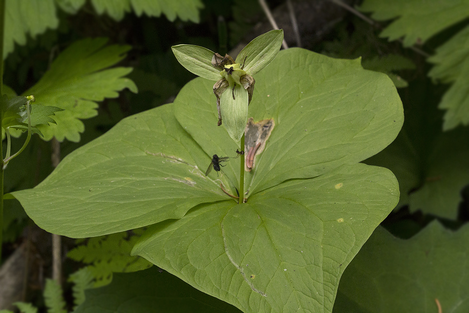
[request] Seen from the camera, which is farther off, the green flower or the large green leaf located at x=302, y=116?
[reply] The large green leaf.
[request] Seen from the camera, which is farther off, the spot at pixel x=129, y=202 or the spot at pixel x=99, y=253?
[reply] The spot at pixel x=99, y=253.
[request] Quick one: depth of the spot at pixel x=344, y=171? In centimetres, please.
[reply] 23.4 cm.
[request] Estimate the distance that separates the green flower located at x=231, y=75 and the spot at pixel x=99, y=253. In centimetres, please.
[reply] 16.4 cm.
[request] how far is it the spot at pixel x=129, y=202 to the large green leaf located at x=302, y=116
In centimetres, please.
[reply] 9.3 cm.
[request] Distance of the spot at pixel x=204, y=225 from camera < 48 cm?
[reply] Yes.
